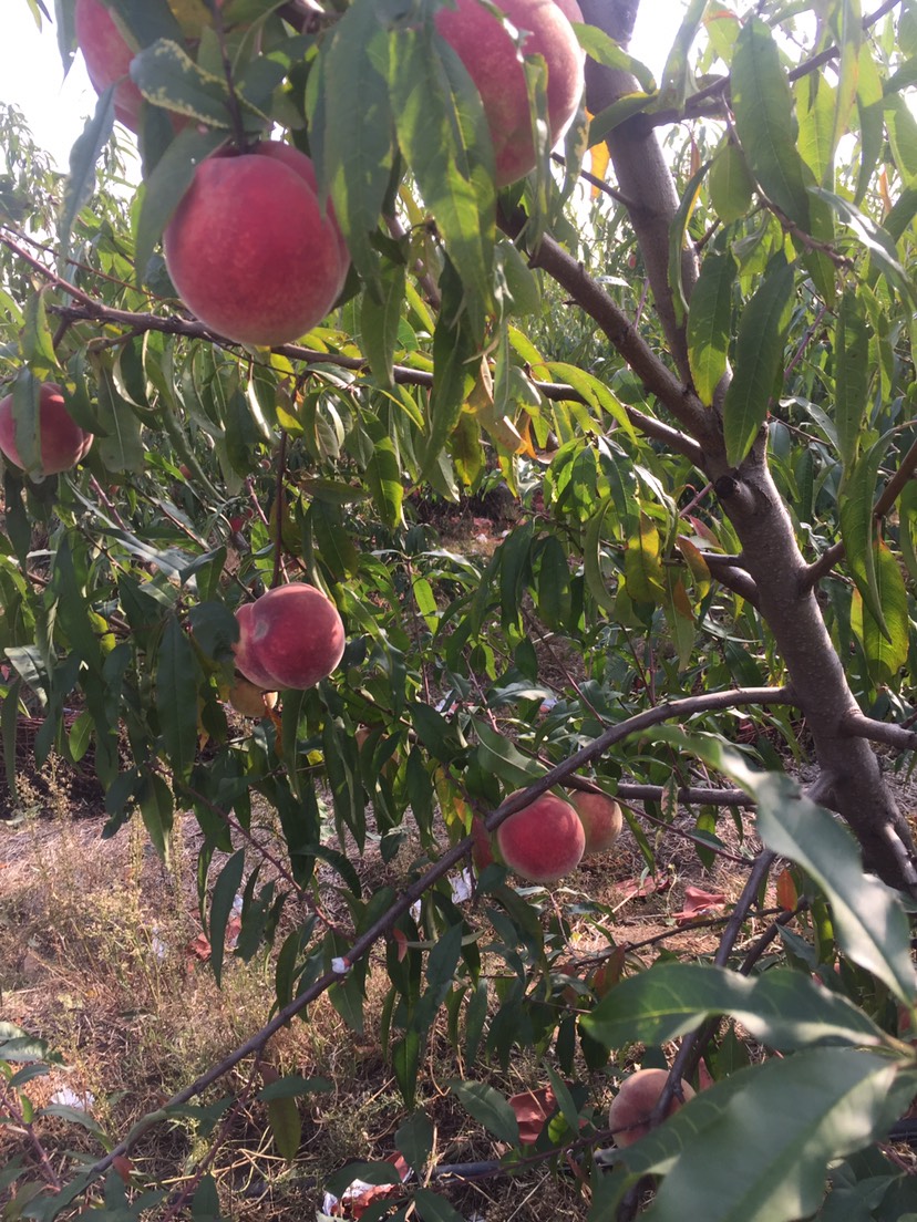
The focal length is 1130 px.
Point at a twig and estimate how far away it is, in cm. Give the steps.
Pixel: (434, 878)
Edge pixels: (86, 1171), (786, 686)
Size in pixels = sqrt((786 - 86)^2 + (1171 - 686)^2) = 852 px
Real size ≈ 62.5 cm
Distance from the camera = focal length * real size / size in pixels = 1130 * 62.5 / 852 = 82.9 cm
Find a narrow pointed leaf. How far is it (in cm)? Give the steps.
Pixel: (756, 362)
Edge pixels: (732, 465), (784, 265)
Size in pixels = sqrt((784 - 732)^2 + (465 - 265)^2) = 207 px
Real size ≈ 12.1 cm
Distance from the camera = focal length * real size / size in pixels = 1130 * 12.1 / 207 = 66.1 cm
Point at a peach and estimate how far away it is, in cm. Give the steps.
Pixel: (257, 246)
Edge pixels: (239, 153), (271, 345)
Size in pixels = sqrt((271 - 239)^2 + (345 - 153)^2) = 195 px
Real size ≈ 8.7 cm
Distance from the camera = focal length * real size / size in pixels = 1130 * 8.7 / 195 = 50.4 cm
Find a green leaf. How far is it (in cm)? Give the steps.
Pixel: (731, 995)
Edge pixels: (599, 1002), (871, 1019)
Size in pixels = sqrt((871 - 599)^2 + (1019 - 1002)^2) = 273 px
Real size ≈ 9.8 cm
Distance from the camera = focal length * real size / size in pixels = 1130 * 9.8 / 273 = 40.6 cm
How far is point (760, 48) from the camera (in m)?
0.567
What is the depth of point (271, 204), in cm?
48.4
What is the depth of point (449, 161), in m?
0.413
